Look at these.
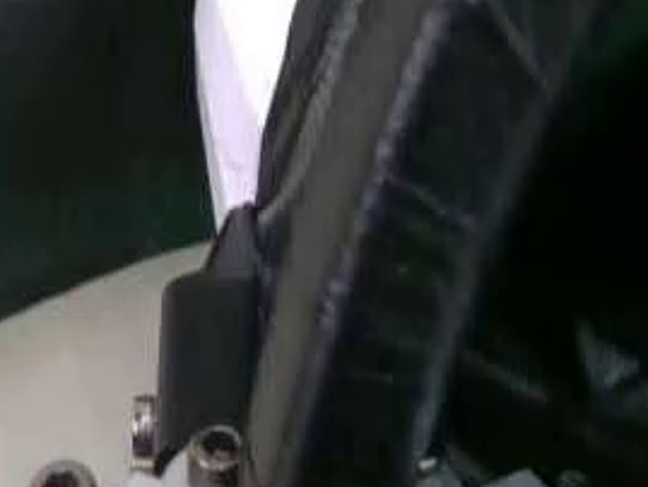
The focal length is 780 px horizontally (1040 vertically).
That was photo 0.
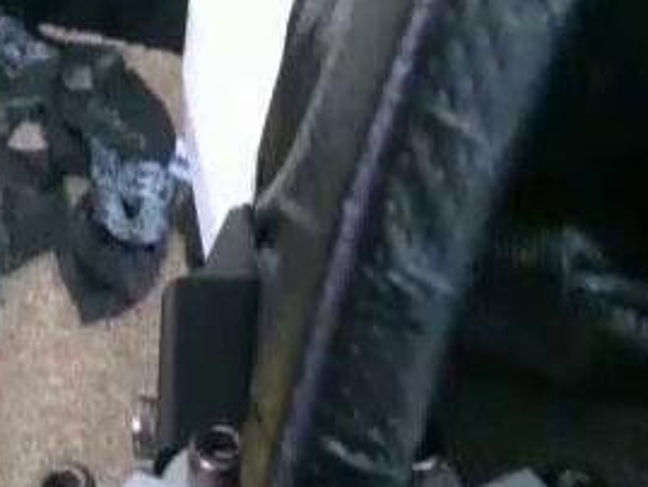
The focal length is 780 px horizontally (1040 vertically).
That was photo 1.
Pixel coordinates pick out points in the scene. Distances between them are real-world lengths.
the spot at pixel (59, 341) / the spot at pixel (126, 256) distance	6.2 centimeters
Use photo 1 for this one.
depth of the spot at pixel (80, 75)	51.7 centimeters
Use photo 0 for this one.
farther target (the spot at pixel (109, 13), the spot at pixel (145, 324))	the spot at pixel (145, 324)
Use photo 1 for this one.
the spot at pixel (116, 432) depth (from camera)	44.4 centimeters
